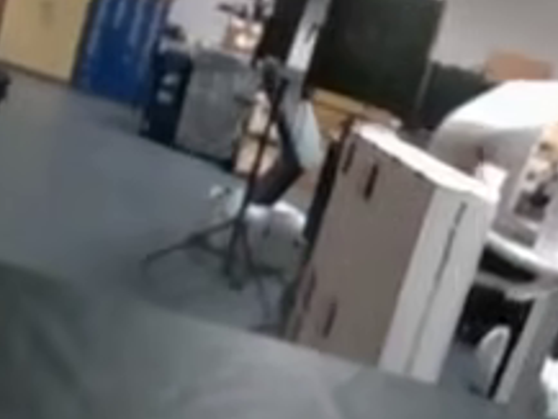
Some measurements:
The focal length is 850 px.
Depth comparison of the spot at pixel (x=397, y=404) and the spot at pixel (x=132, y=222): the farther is the spot at pixel (x=132, y=222).
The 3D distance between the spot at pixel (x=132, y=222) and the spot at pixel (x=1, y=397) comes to 364 centimeters.
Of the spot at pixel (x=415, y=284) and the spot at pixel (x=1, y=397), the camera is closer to the spot at pixel (x=1, y=397).
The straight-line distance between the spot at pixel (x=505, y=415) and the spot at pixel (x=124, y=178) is 440 centimeters.
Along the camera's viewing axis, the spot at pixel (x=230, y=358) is 58 centimeters out.
